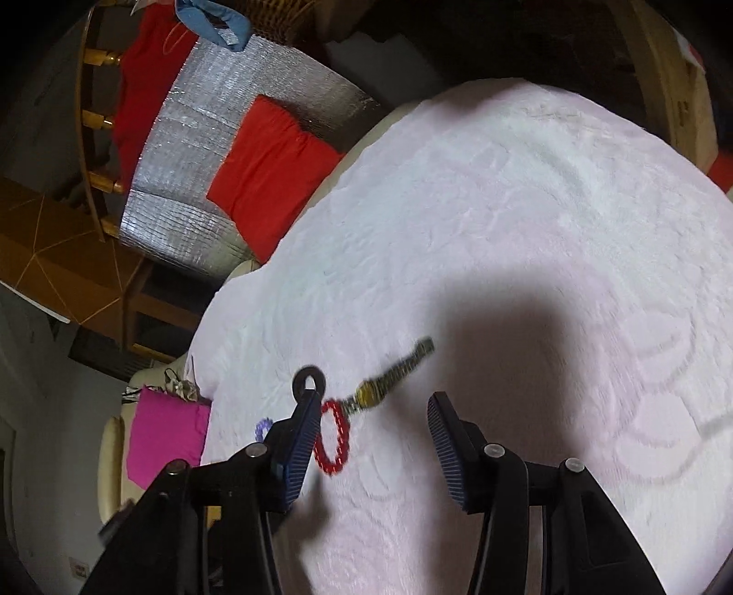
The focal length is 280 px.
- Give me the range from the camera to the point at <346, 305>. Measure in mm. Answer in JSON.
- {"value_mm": 286}
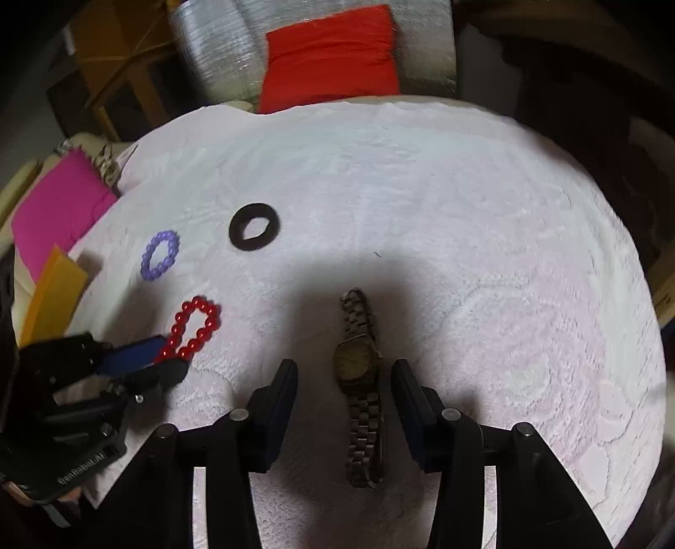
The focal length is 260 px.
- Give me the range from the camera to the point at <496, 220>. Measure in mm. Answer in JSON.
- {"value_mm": 165}
